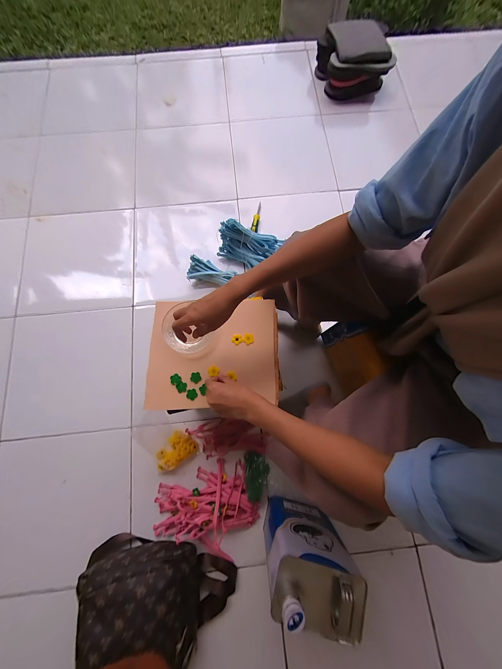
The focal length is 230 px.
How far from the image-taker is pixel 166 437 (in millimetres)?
687

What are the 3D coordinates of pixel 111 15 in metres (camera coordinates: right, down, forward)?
(-0.809, -1.843, 1.302)

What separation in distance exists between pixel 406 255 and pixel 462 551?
36.9 centimetres

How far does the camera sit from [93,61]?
0.988 meters

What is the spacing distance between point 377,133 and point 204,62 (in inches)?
32.97

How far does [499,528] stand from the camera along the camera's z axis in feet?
0.542

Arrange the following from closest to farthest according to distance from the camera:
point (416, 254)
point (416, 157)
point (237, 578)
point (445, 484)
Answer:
point (445, 484), point (416, 157), point (416, 254), point (237, 578)

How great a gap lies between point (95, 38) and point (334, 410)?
233.6 centimetres

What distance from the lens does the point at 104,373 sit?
809mm

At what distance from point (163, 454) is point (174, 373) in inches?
13.21

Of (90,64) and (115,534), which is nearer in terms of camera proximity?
(115,534)

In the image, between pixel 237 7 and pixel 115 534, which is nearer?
pixel 115 534

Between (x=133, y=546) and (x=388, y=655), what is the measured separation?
0.795 meters

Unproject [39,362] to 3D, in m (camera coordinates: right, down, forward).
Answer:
(-0.692, 0.091, 0.737)

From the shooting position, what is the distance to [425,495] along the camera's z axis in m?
0.207

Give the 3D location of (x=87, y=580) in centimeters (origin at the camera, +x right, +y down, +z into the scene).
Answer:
(-37.0, 55.6, 50.9)

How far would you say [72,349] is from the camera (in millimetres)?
776

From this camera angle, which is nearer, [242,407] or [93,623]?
[242,407]

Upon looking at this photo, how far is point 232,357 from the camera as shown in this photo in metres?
0.498

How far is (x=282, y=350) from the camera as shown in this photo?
755mm

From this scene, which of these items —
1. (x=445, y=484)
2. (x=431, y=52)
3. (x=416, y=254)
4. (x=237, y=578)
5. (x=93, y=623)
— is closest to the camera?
(x=445, y=484)

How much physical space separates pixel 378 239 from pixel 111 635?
2.863 feet

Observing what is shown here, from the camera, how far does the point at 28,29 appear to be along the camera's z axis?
1.275 meters
